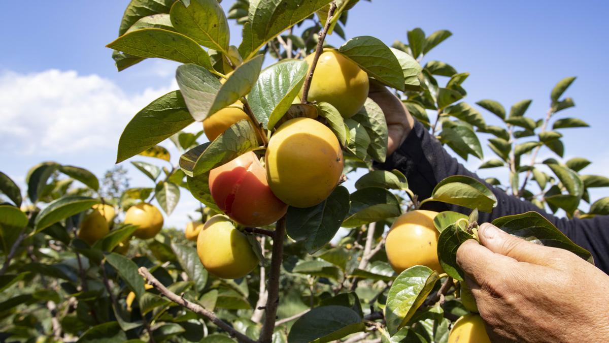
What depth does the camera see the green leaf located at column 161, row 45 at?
427 mm
